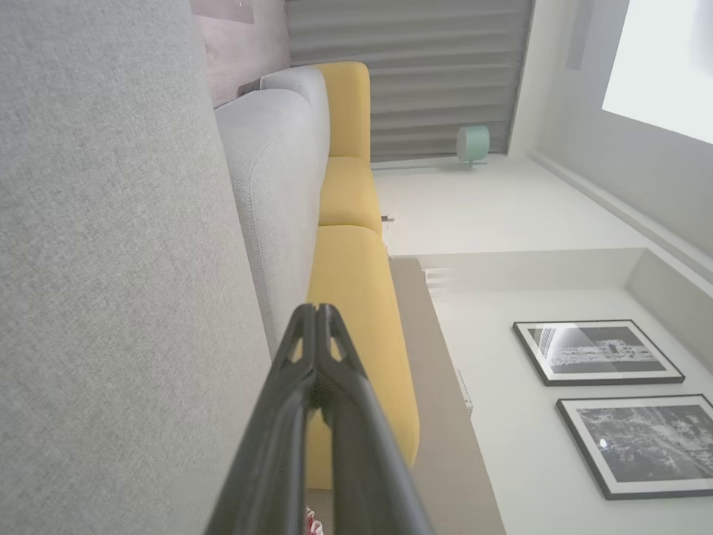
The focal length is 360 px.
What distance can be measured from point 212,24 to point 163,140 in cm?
145.4

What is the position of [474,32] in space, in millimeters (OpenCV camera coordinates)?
(1049, -2100, 3408)

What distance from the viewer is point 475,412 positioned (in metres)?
1.598

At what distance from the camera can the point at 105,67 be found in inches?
6.98

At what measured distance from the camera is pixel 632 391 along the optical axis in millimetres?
1664

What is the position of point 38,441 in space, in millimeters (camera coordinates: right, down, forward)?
(-128, 70, 126)

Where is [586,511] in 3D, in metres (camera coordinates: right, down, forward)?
(0.786, 0.834, 1.254)

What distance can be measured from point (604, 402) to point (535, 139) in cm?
298.6

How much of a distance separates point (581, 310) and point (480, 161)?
2.081 meters

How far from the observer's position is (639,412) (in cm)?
156.9

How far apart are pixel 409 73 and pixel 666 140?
210.3 cm

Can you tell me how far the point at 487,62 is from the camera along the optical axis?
3.543 metres

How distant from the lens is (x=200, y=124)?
309 mm

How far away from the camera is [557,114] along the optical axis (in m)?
3.545

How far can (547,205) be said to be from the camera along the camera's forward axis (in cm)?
277.8

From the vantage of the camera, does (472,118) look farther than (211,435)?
Yes

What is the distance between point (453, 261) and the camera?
7.276 feet

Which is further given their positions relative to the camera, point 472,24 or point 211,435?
point 472,24

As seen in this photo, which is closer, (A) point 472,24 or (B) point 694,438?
(B) point 694,438

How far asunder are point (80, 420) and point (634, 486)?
175.2 centimetres

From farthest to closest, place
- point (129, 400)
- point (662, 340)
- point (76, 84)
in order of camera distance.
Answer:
1. point (662, 340)
2. point (129, 400)
3. point (76, 84)

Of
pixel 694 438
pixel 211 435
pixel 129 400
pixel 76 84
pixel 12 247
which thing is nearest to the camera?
pixel 12 247

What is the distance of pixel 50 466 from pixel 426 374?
4.476 feet
